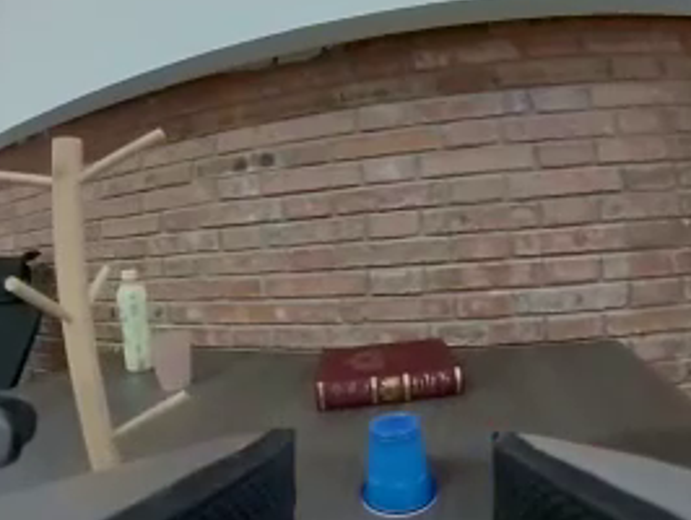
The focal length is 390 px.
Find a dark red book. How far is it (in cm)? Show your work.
Position in the image: (388, 373)
Opposite edges: (315, 382), (460, 367)
Span in pixels = sqrt((460 - 315)**2 + (382 - 367)**2) = 146 px
Real span ~ 21.8 cm
Depth = focal length * real span / span in pixels = 390 * 21.8 / 146 = 58.2 cm
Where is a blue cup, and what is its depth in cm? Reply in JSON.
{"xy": [393, 464], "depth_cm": 32.4}
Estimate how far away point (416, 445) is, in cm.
33.2
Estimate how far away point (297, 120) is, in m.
0.86
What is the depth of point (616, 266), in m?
0.73
